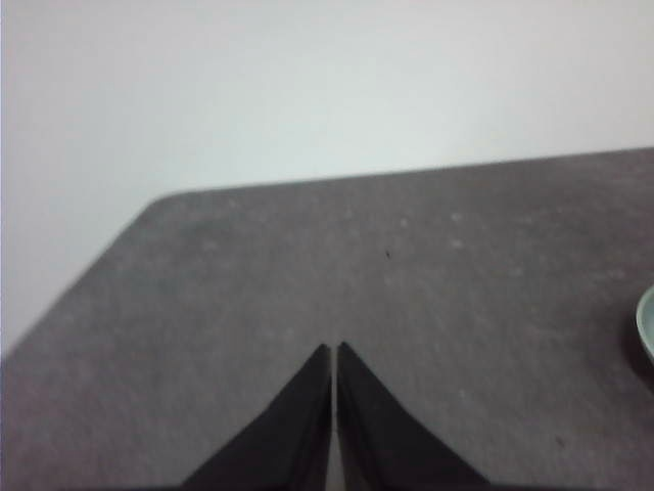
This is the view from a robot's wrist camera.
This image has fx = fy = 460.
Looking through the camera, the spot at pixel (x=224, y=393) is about 332mm away.
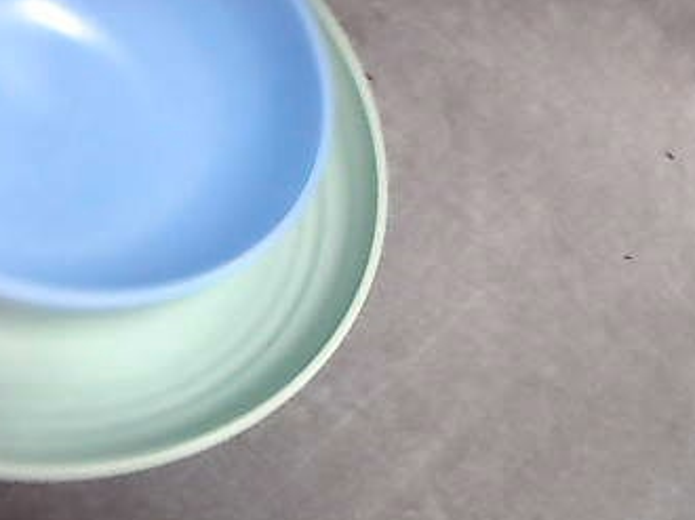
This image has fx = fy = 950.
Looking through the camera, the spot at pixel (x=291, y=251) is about 312mm away.
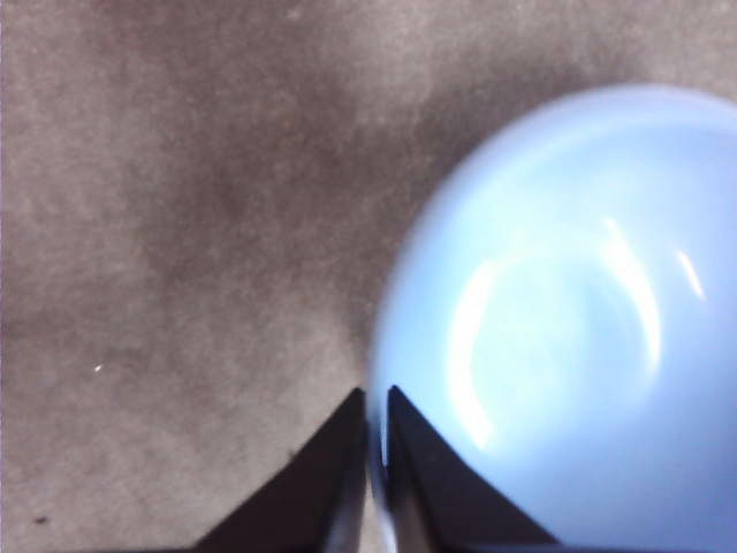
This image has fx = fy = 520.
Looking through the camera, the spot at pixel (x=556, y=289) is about 159mm away.
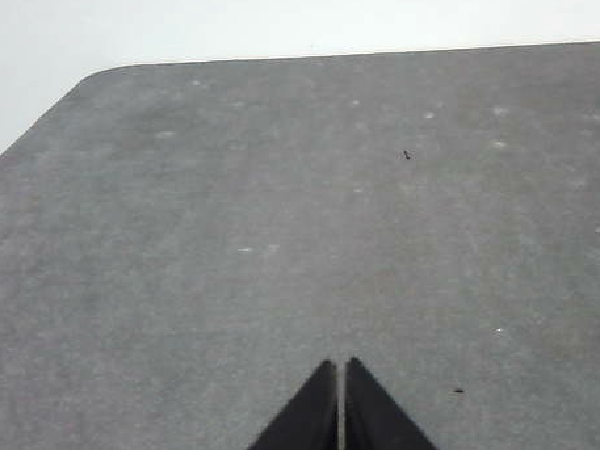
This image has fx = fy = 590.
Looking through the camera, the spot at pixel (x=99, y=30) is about 690mm away.
